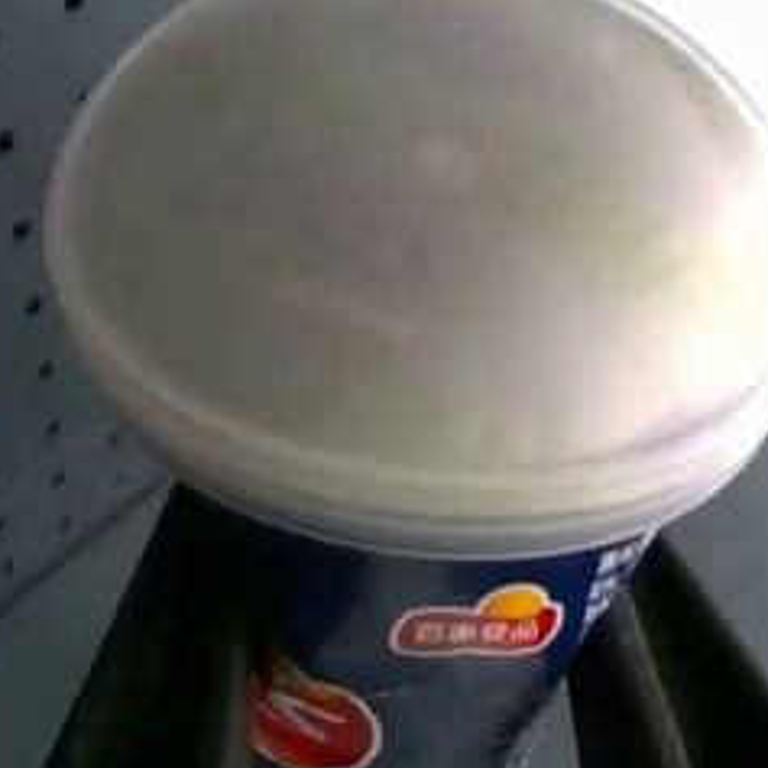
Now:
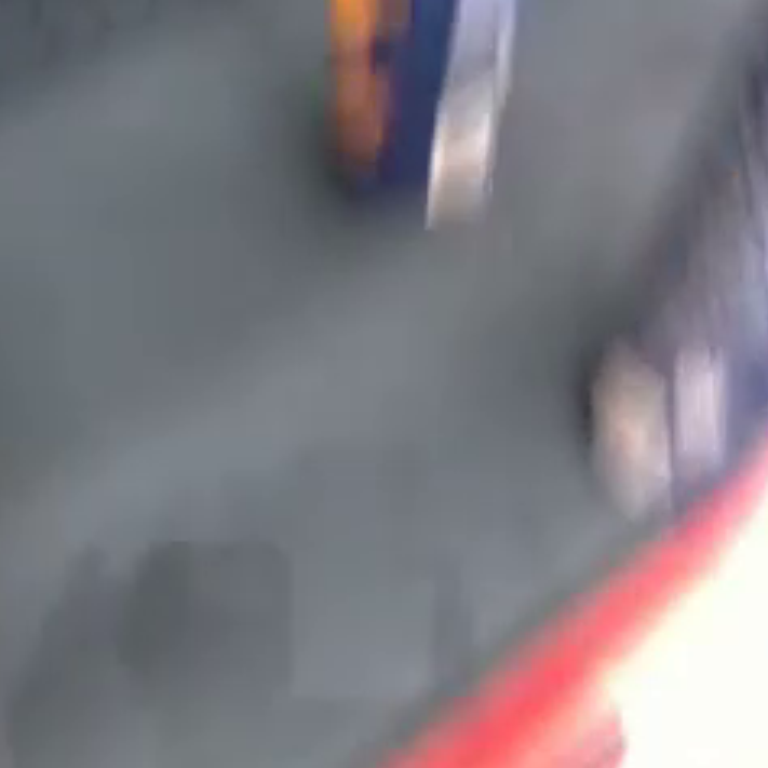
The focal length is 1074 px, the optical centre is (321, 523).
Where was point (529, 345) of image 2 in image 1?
out of view
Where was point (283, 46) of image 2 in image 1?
hidden
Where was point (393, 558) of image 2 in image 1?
out of view
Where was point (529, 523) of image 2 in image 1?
out of view
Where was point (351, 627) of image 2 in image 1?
out of view
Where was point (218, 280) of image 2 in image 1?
out of view
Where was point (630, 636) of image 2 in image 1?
out of view
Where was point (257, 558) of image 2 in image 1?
out of view
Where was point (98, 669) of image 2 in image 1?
out of view
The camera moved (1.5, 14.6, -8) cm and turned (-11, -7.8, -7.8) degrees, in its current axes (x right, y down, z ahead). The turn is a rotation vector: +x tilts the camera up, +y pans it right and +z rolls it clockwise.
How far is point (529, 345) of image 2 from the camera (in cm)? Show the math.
Same point in image 1: out of view, so can't triangulate
Estimated depth ~ 38.7 cm
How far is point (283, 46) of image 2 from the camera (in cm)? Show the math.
Same point in image 1: hidden, so can't triangulate
Estimated depth ~ 45.4 cm
